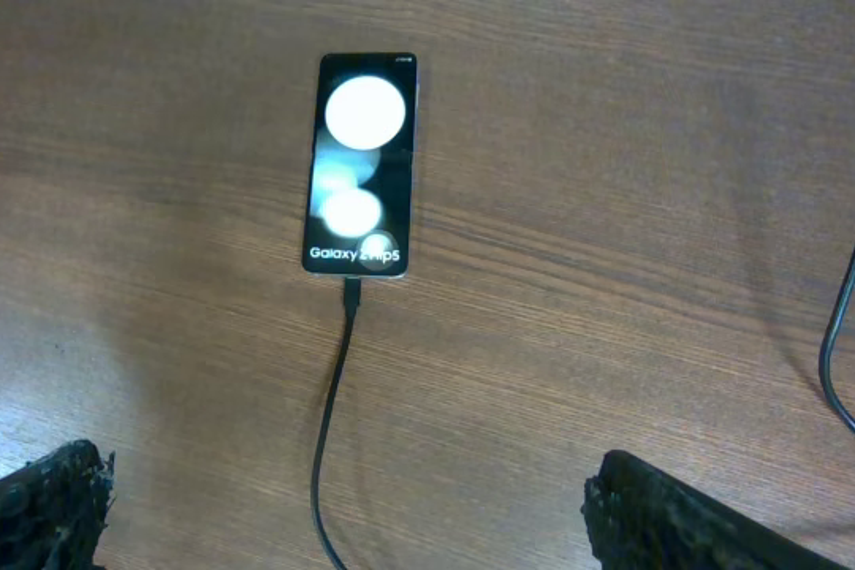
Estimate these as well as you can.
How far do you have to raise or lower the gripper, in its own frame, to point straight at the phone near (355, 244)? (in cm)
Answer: 4.8 centimeters down.
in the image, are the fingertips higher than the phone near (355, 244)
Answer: No.
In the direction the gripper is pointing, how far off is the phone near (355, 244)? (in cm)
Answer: 25.1 centimeters.
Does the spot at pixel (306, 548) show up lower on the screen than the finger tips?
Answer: Yes.
